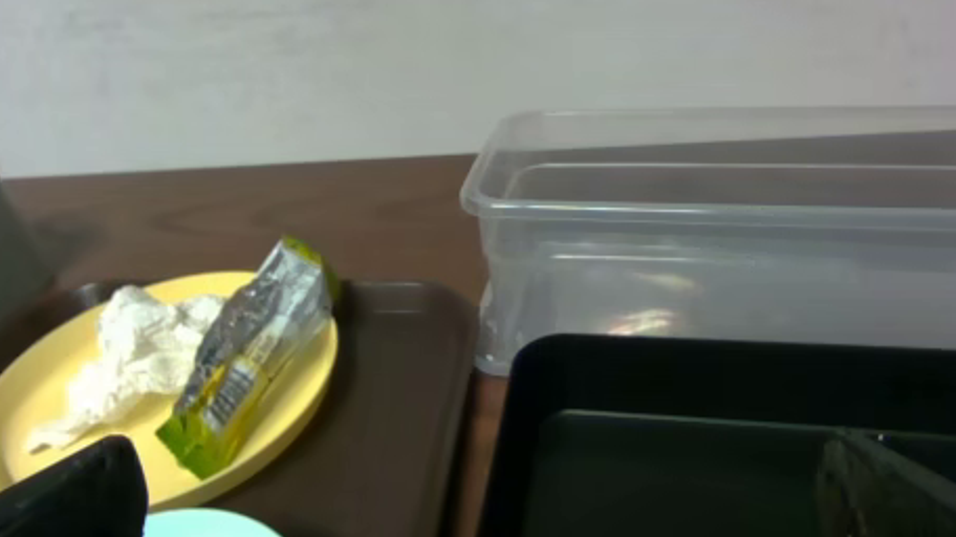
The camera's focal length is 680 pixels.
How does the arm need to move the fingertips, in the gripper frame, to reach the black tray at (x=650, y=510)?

Right: 76 mm, down: 145 mm, forward: 138 mm

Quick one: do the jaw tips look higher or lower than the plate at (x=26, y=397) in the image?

Lower

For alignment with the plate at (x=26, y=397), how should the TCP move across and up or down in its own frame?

Left: 236 mm, down: 153 mm

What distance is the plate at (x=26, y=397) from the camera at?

360 mm

